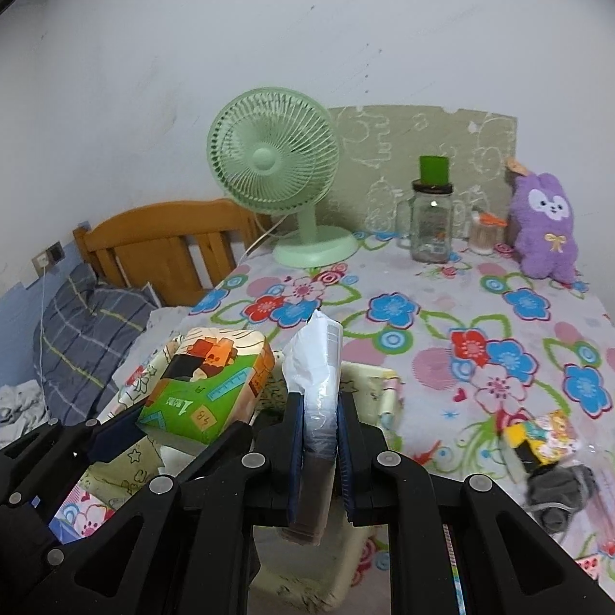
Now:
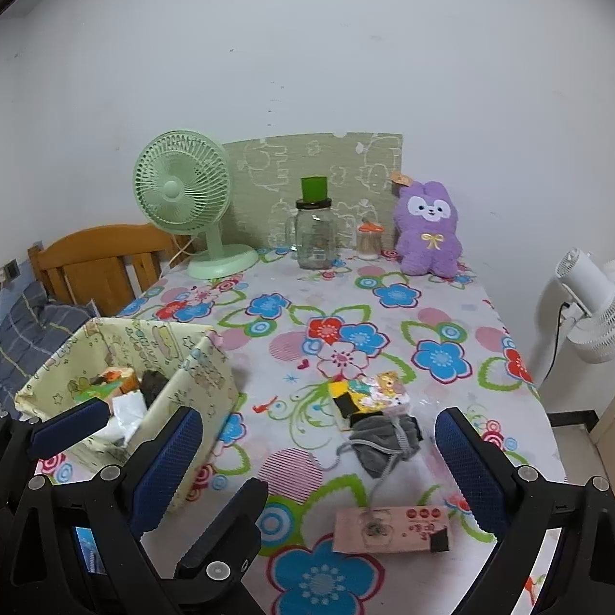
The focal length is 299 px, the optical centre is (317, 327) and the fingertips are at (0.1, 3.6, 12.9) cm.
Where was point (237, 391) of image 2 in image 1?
[393, 436]
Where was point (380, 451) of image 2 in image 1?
[566, 511]
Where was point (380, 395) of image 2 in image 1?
[555, 442]
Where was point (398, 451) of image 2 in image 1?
[577, 508]
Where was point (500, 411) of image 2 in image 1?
out of view
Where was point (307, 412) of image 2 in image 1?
[478, 461]
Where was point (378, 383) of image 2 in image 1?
[552, 427]
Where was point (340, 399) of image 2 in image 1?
[520, 449]
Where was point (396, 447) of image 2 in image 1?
[577, 504]
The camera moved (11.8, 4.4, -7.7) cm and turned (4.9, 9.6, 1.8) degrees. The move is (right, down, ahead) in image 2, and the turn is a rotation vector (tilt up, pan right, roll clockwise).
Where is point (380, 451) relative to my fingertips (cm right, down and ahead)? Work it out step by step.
Match in image 1: (566, 511)
Lens distortion: too large to triangulate
Estimated depth ≈ 23.3 cm
Right of the camera ≈ 5.3 cm
Down from the camera ≈ 10.5 cm
Offset = (right, down, depth) − fingertips = (5.3, 10.5, 23.3) − (0.1, 3.6, 12.9) = (5.2, 6.9, 10.4) cm
Would the fingertips close on that exact spot? no
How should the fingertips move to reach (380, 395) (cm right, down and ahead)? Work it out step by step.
Match in image 1: (555, 442)
Lens distortion: too large to triangulate
Estimated depth ≈ 28.9 cm
Right of the camera ≈ 6.3 cm
Down from the camera ≈ 6.9 cm
Offset = (right, down, depth) − fingertips = (6.3, 6.9, 28.9) − (0.1, 3.6, 12.9) = (6.2, 3.3, 16.0) cm
Would the fingertips close on that exact spot? no
